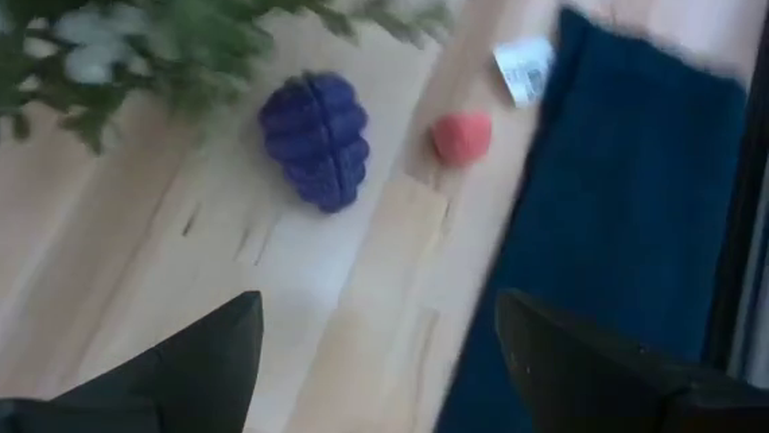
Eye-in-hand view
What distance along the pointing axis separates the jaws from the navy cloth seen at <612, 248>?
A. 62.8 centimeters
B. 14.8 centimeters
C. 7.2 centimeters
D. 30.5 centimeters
B
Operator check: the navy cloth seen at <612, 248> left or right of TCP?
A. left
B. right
B
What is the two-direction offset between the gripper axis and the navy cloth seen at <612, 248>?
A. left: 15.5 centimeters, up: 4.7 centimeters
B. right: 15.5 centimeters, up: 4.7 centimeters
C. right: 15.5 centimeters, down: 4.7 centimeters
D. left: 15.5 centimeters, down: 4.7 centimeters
C
